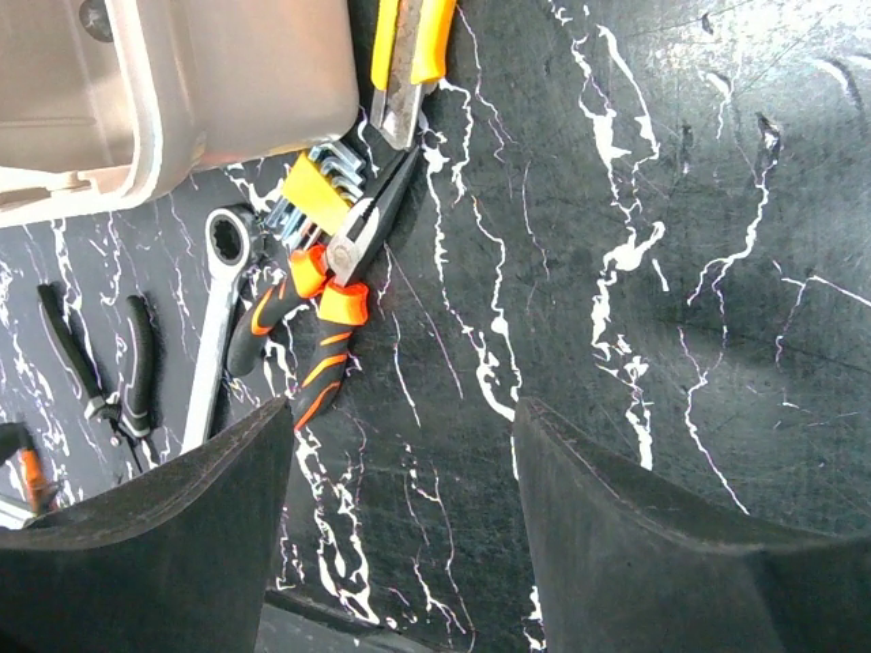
how far is the wrench at pixel (229,230) away from the gripper tips 190 millimeters
